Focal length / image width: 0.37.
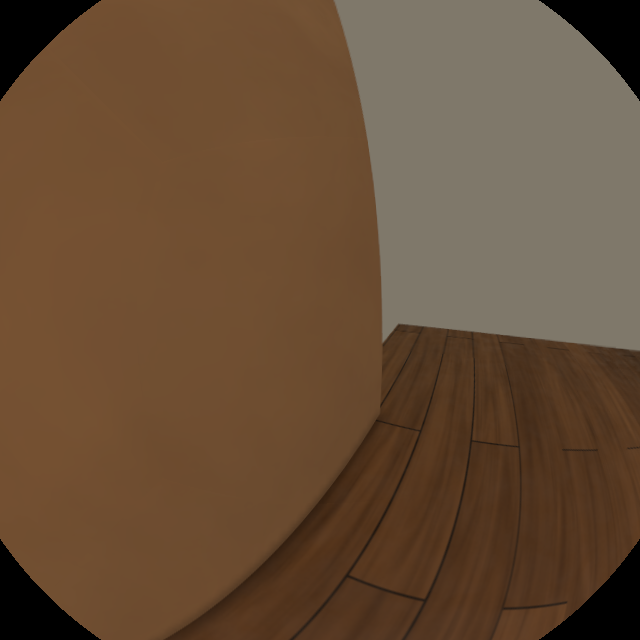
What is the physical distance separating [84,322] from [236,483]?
0.658ft

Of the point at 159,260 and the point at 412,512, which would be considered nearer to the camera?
the point at 159,260

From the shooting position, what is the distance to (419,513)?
0.28m

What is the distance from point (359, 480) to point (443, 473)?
0.17 m

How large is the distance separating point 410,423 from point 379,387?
5.10 inches

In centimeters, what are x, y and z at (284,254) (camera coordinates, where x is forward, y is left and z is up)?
(22.3, 3.5, 6.5)

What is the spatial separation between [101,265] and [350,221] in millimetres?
320

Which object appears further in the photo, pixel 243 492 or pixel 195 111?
pixel 243 492

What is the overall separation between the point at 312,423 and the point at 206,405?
0.17m

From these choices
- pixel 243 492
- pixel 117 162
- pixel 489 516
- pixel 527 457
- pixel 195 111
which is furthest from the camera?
pixel 527 457

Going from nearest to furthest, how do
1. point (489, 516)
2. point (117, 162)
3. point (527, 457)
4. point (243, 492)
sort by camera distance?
1. point (117, 162)
2. point (243, 492)
3. point (489, 516)
4. point (527, 457)

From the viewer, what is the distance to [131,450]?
0.11m

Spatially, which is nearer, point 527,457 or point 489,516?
point 489,516

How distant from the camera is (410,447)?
442mm

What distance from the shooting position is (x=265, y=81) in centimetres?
15.4

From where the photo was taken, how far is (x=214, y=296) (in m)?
0.16

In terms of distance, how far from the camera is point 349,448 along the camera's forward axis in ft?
1.39

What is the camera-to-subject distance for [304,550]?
24.5 centimetres

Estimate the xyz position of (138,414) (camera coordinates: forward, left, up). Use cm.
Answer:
(11.4, 12.1, -6.3)

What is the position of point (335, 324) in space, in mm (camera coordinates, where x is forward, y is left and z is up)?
(321, -21, -6)

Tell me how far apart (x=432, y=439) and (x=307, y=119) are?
0.64 metres

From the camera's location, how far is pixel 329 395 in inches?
12.89

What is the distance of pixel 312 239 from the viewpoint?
259 mm
